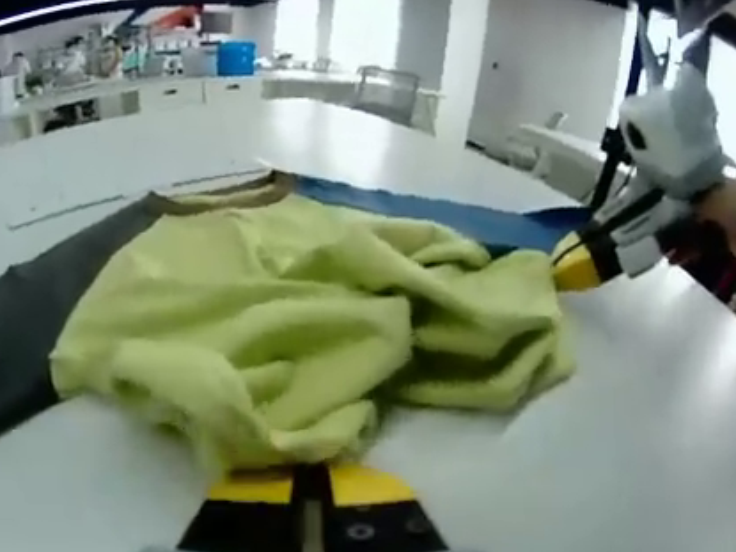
Comparing the spot at pixel (492, 256) and the sweater at (297, 325), the smaller distance from the camera belongs to the sweater at (297, 325).
The spot at pixel (130, 338) and the spot at pixel (213, 430) differ in depth, and the closer of them is the spot at pixel (213, 430).
Of the spot at pixel (532, 23) and the spot at pixel (456, 512), the one with the larger depth is the spot at pixel (532, 23).
Taking depth into account, the spot at pixel (481, 148) and the sweater at (297, 325) are 546.7 centimetres apart.
The 3D distance between the spot at pixel (130, 338) and the spot at pixel (532, 23) comes to 566.1 centimetres.
From the spot at pixel (213, 430) to the spot at pixel (559, 378) it is 18.2 centimetres.
